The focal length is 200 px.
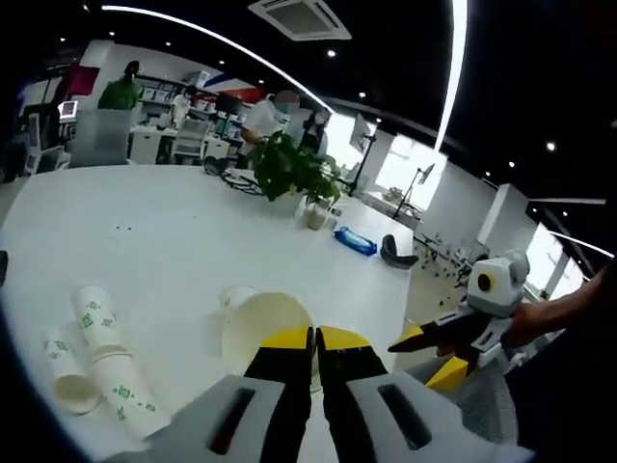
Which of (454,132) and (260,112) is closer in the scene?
(260,112)

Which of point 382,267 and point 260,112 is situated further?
point 260,112

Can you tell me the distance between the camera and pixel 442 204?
14.442 ft

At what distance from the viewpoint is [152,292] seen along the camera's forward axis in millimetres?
247

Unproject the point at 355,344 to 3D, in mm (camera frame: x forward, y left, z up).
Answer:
(84, -19, -53)

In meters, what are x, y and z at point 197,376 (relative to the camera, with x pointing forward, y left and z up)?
(0.176, 0.148, -0.183)

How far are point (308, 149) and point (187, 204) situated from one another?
1.575 ft

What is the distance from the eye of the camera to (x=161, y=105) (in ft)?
8.835

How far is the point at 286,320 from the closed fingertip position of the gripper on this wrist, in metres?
0.018

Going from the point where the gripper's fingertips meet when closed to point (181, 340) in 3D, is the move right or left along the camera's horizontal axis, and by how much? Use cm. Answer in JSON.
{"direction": "left", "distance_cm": 18.3}

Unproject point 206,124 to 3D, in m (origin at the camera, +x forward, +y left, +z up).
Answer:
(2.320, 1.529, 1.509)

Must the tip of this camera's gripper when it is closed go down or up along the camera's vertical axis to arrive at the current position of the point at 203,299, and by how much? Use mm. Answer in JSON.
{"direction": "down", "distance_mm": 66}

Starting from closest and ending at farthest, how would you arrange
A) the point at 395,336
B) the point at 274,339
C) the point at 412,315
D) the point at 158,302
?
the point at 274,339
the point at 158,302
the point at 395,336
the point at 412,315

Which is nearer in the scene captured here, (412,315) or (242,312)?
(242,312)

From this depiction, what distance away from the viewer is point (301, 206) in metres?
0.943

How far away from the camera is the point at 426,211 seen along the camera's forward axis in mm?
4626

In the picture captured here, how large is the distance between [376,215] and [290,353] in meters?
1.646

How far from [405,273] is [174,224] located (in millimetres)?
807

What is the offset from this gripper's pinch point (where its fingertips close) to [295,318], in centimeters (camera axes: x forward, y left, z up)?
(0.1, 1.0, -0.7)

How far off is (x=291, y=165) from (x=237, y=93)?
5.315 meters

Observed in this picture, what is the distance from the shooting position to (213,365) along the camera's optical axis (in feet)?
0.667

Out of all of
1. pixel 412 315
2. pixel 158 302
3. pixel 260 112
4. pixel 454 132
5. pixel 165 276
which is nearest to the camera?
pixel 158 302

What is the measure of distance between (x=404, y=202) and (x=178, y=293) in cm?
325.0

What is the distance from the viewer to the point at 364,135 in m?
2.036

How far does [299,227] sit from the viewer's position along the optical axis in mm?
753

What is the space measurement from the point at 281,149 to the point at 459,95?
136.12 inches

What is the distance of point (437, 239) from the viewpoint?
4.460 m
